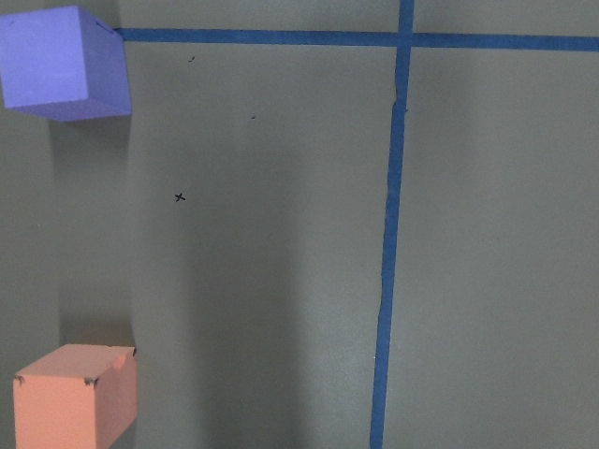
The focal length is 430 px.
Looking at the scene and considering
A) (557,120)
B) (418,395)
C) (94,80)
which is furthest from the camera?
(418,395)

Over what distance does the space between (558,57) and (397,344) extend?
0.791ft

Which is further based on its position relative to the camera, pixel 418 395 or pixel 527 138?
pixel 418 395

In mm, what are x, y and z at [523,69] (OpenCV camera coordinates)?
(161, -111, 311)

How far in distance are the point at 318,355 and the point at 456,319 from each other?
0.110 meters

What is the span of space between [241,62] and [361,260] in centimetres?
17.7

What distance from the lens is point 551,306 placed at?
324 millimetres

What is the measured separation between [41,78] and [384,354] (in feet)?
1.020

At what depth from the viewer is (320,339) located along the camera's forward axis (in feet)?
1.116

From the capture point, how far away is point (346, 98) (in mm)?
323

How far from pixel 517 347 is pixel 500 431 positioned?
68mm

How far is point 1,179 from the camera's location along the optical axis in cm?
35.1

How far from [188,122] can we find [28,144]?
0.437 feet

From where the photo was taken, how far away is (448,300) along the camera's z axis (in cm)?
32.9

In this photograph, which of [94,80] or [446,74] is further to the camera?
[446,74]

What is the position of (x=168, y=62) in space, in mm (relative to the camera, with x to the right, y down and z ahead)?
(-101, -124, 332)

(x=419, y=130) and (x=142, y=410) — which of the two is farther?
(x=142, y=410)

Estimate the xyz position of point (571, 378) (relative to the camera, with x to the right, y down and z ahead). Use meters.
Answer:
(0.205, 0.118, 0.327)

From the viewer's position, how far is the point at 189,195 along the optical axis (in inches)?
13.35

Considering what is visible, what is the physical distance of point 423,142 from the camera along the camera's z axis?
0.321m

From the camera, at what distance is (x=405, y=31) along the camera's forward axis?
1.036 ft

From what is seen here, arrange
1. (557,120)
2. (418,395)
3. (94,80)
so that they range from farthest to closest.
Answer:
(418,395), (557,120), (94,80)

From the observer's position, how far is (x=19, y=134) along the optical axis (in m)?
0.347
